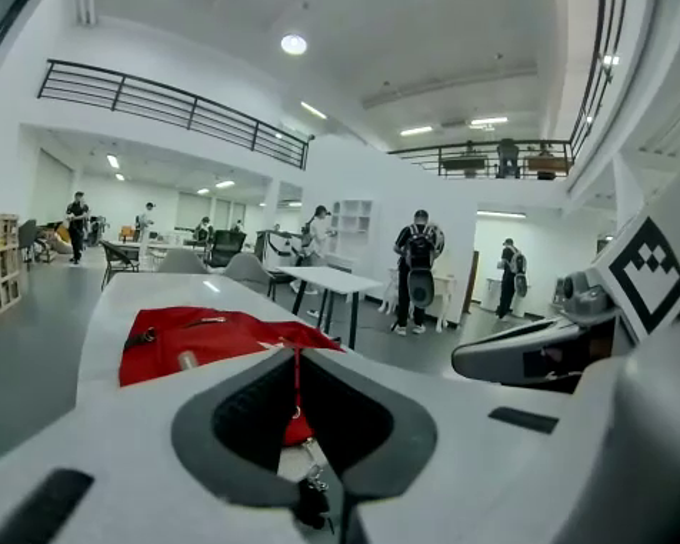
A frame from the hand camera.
- how far away is pixel <215, 79> from the camera in this shot
Measure in centimeters. Roughly is fine.
- I'd say 282 centimeters.
- Where in the image do you see any bag, and how far from the camera (in centimeters)? Not visible? Then just say not visible.
- <202, 339>, 30 centimeters
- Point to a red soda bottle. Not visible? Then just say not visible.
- not visible
